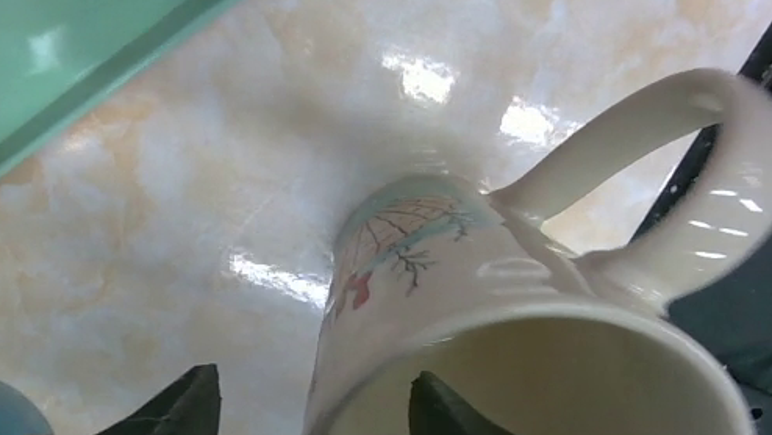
Question: Suppose the image is mirrored so that its left and right trade places. Is the mug at <619, 390> then on the right or left side?
Answer: left

Question: Would cropping away the right half of the photo leave the part of the tray at <33, 22> in it?
Answer: yes

